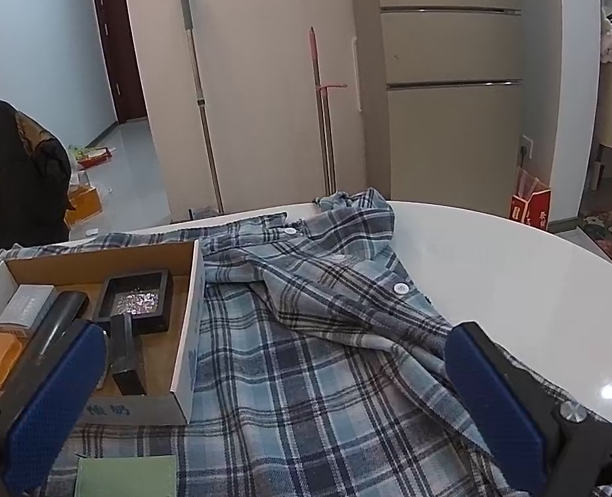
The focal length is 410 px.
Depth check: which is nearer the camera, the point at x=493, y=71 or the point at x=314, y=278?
the point at x=314, y=278
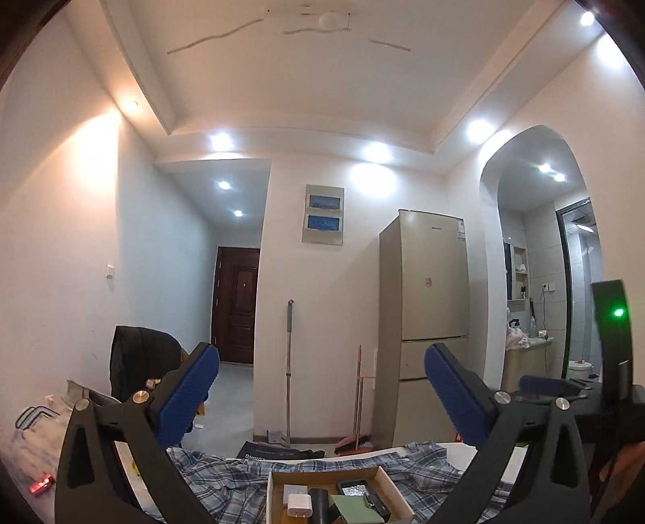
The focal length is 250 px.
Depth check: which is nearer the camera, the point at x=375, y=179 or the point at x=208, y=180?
the point at x=375, y=179
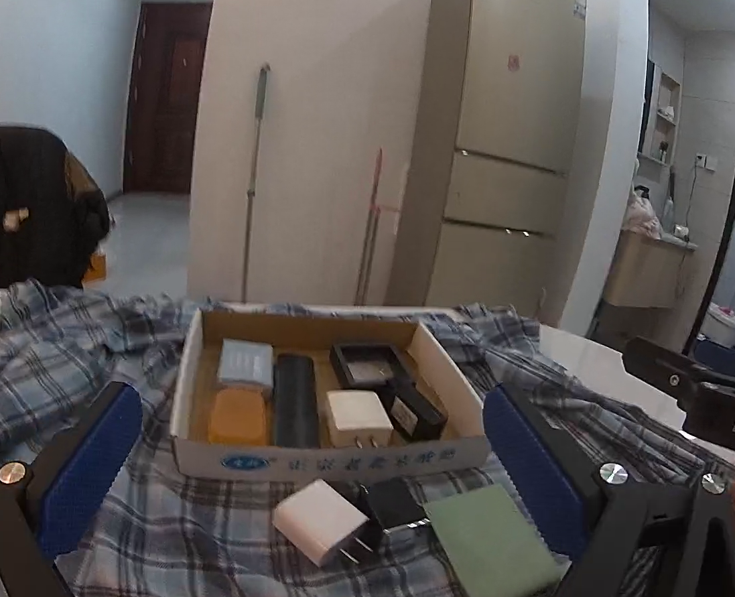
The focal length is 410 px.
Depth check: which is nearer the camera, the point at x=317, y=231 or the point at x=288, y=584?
the point at x=288, y=584
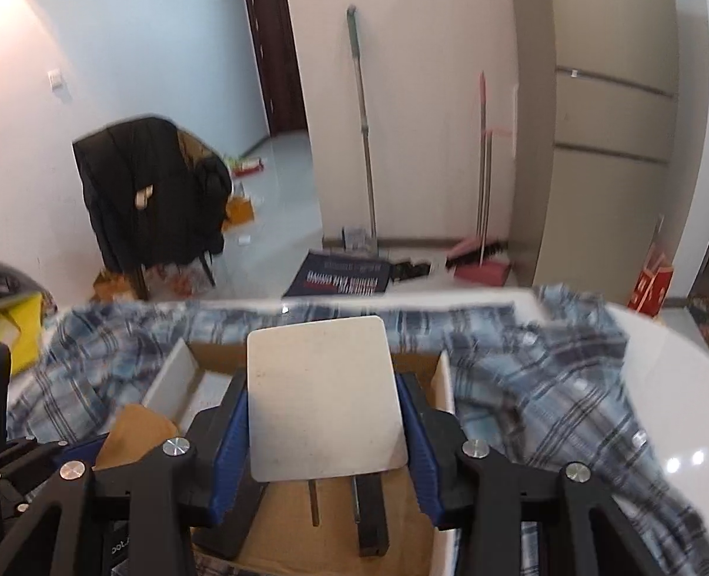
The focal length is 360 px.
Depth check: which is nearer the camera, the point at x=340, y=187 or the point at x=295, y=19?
the point at x=295, y=19
